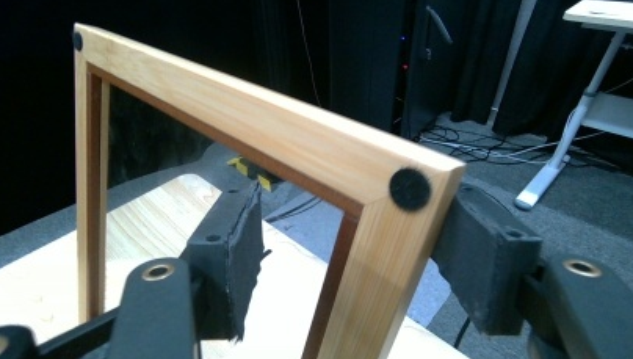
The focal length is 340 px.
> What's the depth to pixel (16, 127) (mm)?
about 1081 millimetres
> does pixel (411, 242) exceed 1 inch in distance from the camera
yes
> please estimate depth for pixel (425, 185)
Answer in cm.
about 7.3 centimetres
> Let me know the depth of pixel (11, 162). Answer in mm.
about 1115 millimetres
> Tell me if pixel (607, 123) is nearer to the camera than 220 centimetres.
yes
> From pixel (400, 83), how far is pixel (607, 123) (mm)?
about 848 millimetres
